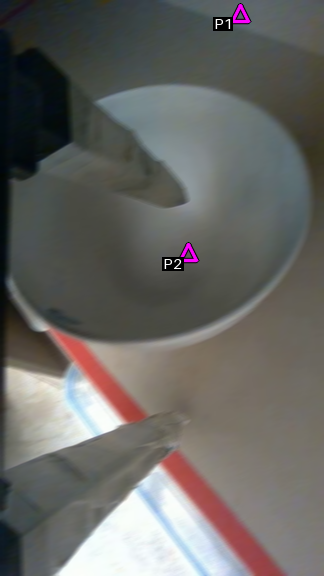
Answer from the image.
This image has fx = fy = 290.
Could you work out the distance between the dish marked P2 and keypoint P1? It comes to 23.2 cm.
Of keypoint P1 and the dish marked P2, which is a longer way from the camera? I'd go with keypoint P1.
